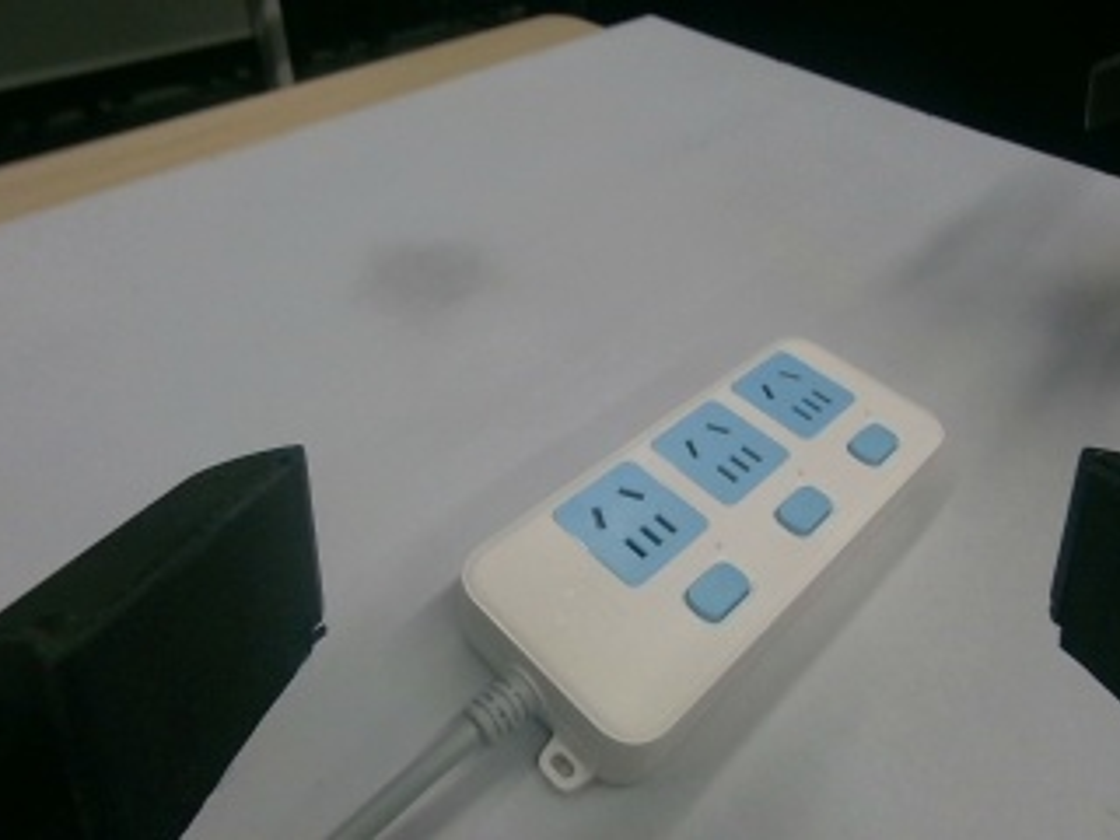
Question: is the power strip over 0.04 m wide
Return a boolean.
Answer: true

